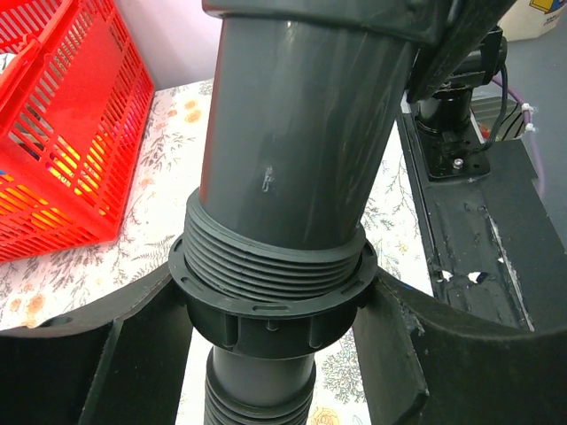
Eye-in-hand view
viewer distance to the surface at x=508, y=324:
32.5 cm
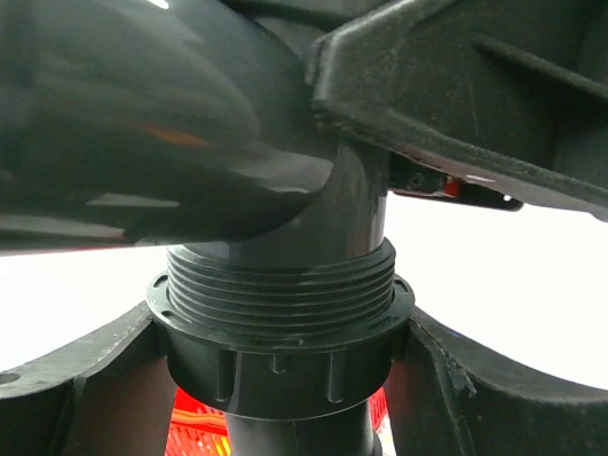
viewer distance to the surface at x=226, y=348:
9.1 cm
